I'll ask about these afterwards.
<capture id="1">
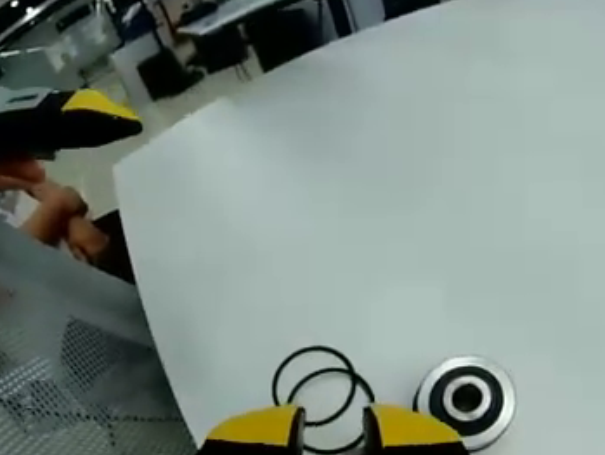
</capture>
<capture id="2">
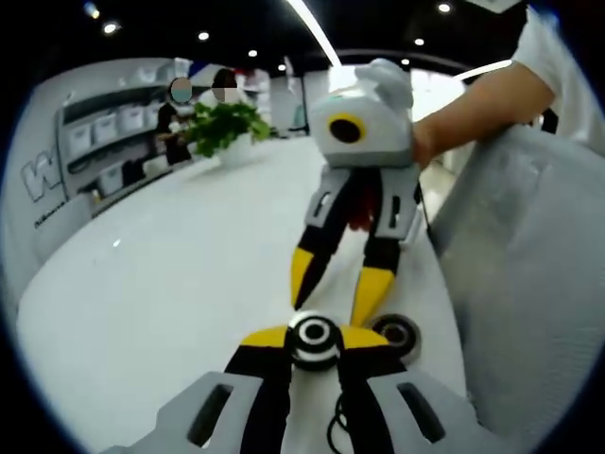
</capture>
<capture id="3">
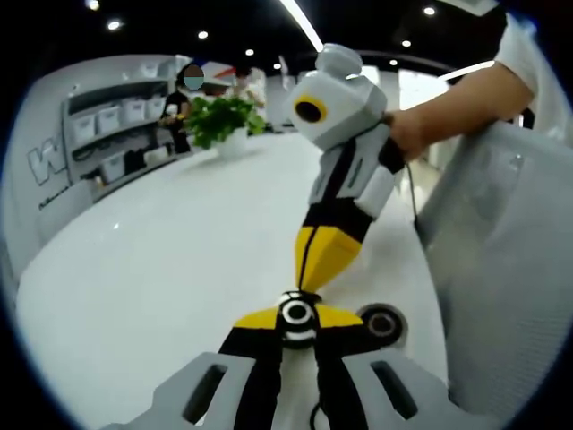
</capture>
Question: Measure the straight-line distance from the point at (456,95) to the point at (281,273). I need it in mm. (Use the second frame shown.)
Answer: 5675 mm.

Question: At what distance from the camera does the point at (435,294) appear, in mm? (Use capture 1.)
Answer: 191 mm.

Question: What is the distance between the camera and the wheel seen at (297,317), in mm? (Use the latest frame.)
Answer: 119 mm.

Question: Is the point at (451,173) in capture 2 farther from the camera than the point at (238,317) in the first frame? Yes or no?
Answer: Yes.

